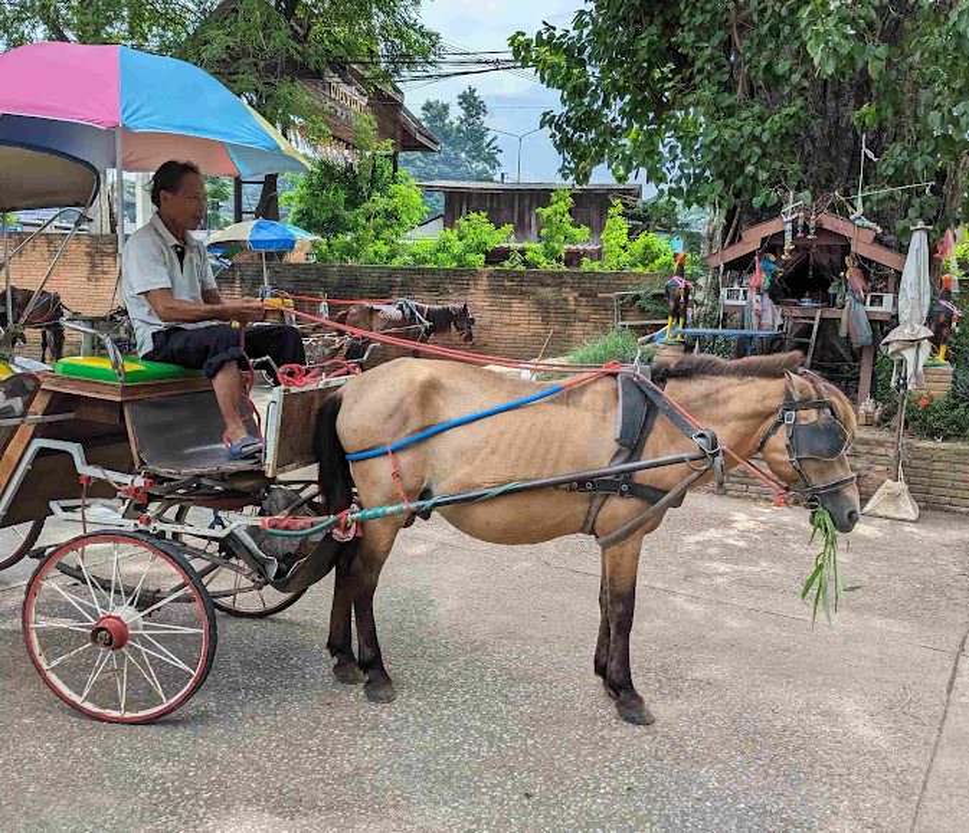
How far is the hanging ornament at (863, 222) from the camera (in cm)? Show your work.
Endpoints: (853, 212), (880, 234)
Actual size ≈ 33.7 cm
Size in pixels = sqrt((880 - 853)^2 + (234 - 212)^2) = 35 px
Focal length ≈ 860 px
Depth = focal length * actual size / size in pixels = 860 * 33.7 / 35 = 828.1 cm
